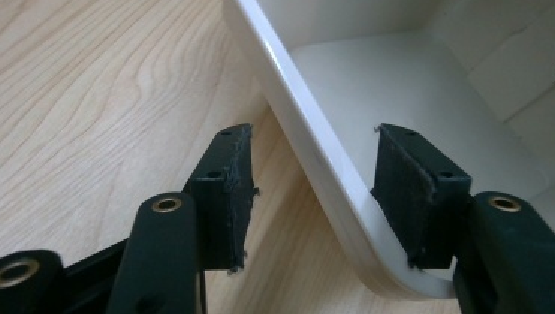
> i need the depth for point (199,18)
That's 19.1 centimeters.
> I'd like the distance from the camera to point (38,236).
Depth: 12.0 centimeters.
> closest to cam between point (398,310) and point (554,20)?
Should be point (398,310).
